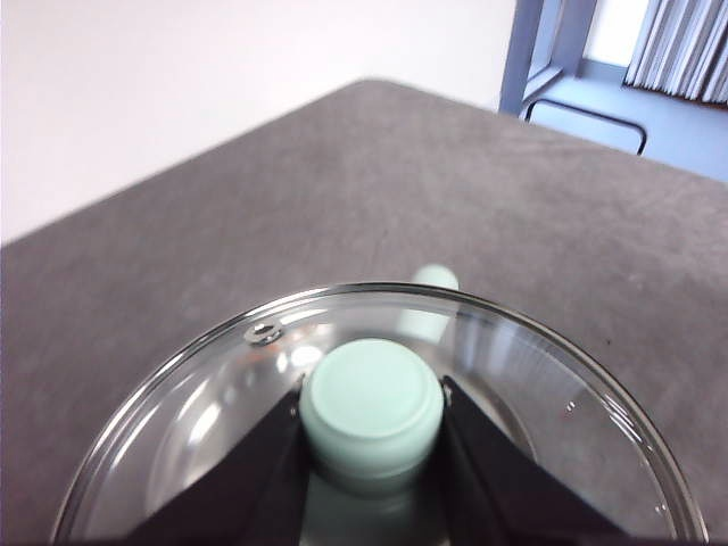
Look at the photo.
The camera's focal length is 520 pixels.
closer one? the spot at pixel (33, 94) / the spot at pixel (229, 327) -> The spot at pixel (229, 327)
closer one? the spot at pixel (243, 32) / the spot at pixel (481, 25) -> The spot at pixel (243, 32)
closer one? the spot at pixel (578, 248) / the spot at pixel (329, 126) -> The spot at pixel (578, 248)
How far from the camera would you say the spot at pixel (454, 206) is? -> 60.9 centimetres
Tell me how far it is between the spot at pixel (229, 327) and the spot at pixel (481, 25). -> 120.1 centimetres
How much is the distance from the spot at pixel (243, 32) to the spot at pixel (33, 94)? -> 26.7 centimetres
Give the 3D distance separating the spot at pixel (578, 248) and the spot at pixel (329, 126). -> 39.0 centimetres
